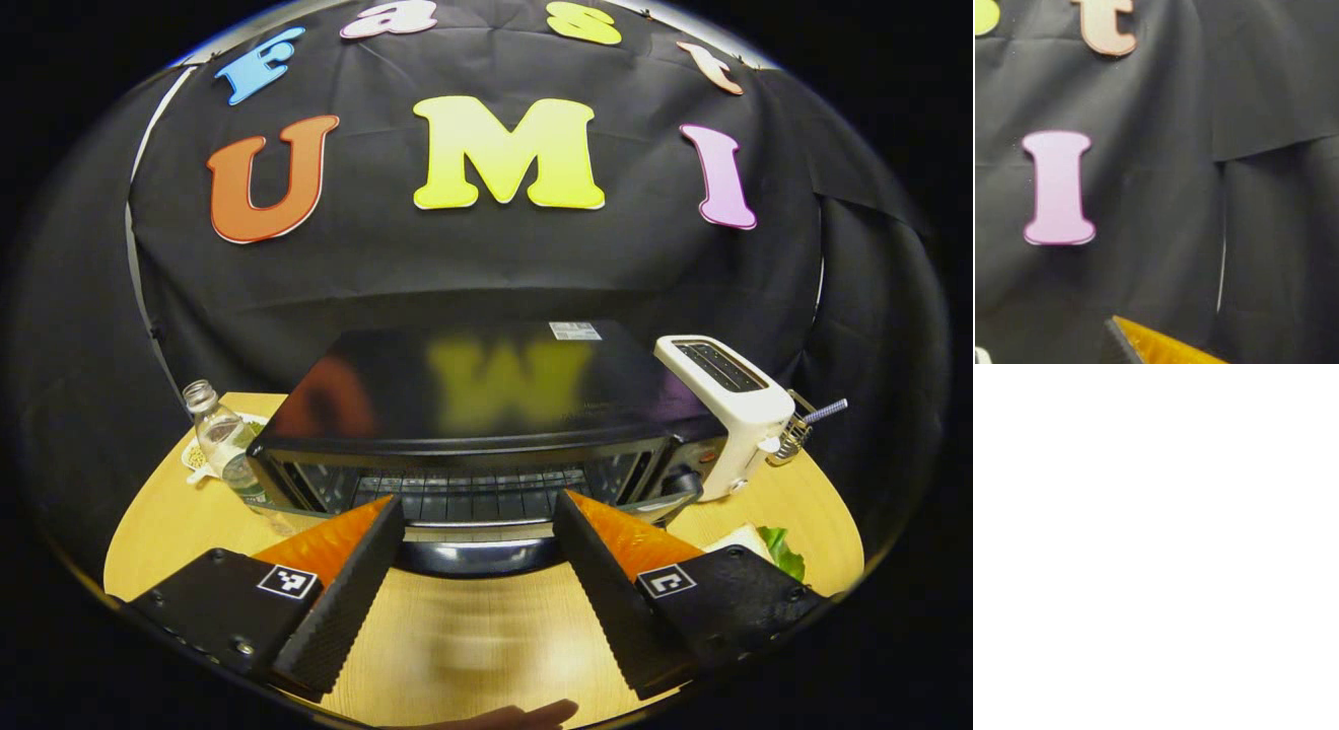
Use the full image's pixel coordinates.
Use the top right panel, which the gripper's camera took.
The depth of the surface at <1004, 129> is 867 mm.
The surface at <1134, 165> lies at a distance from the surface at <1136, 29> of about 463 mm.
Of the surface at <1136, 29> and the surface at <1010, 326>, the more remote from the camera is the surface at <1136, 29>.
